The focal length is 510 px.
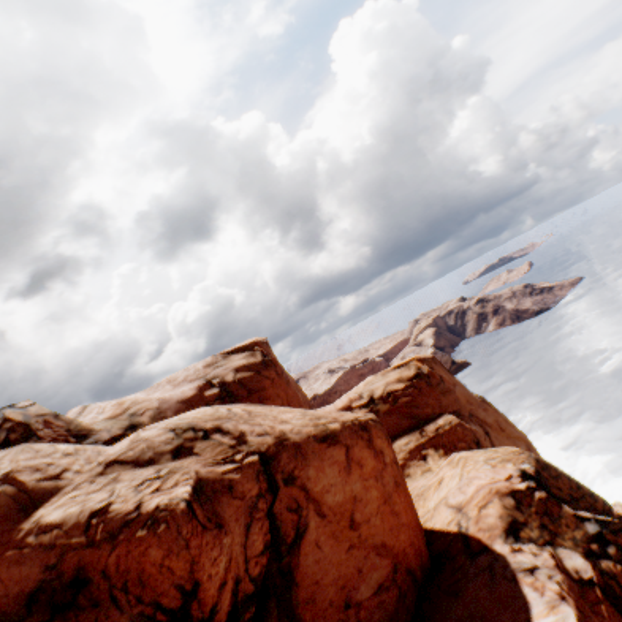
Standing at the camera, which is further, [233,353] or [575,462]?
[575,462]

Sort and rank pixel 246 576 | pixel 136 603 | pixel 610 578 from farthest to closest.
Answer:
pixel 610 578, pixel 246 576, pixel 136 603

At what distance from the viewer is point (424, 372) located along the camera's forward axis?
48434 millimetres

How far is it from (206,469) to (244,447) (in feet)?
8.06

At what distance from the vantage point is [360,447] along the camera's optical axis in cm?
2667

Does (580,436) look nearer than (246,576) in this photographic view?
No

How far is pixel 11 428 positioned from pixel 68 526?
8354 millimetres

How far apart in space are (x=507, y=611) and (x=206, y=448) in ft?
44.4

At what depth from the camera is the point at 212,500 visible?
20781 millimetres

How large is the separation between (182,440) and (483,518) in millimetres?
14811

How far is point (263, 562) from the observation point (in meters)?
20.8

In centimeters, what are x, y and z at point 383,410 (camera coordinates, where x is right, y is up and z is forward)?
(614, -824, 4488)

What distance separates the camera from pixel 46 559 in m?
18.5

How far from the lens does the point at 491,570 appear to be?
23775 millimetres

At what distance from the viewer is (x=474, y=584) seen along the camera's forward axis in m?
23.9

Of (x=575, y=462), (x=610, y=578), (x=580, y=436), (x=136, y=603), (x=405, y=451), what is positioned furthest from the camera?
(x=580, y=436)

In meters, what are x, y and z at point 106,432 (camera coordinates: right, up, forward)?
(-10.37, -6.02, 26.71)

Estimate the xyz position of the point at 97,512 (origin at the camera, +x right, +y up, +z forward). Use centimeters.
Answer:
(-781, -718, 1965)

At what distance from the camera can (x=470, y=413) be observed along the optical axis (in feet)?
159

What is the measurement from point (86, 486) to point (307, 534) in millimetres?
9341

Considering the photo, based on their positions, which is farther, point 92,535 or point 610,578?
point 610,578

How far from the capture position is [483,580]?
23.7m

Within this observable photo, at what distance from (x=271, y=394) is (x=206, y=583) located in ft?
48.1
